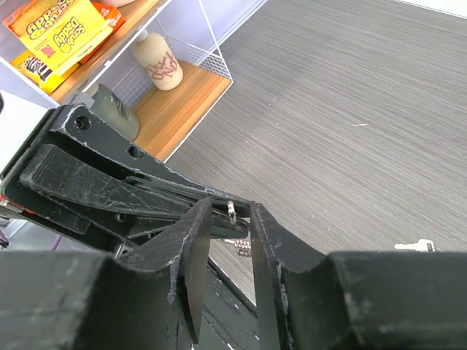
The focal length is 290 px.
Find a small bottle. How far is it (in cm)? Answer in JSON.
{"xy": [157, 65], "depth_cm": 63.5}
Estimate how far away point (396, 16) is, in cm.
63.1
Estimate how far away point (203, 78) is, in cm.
68.6
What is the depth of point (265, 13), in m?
0.751
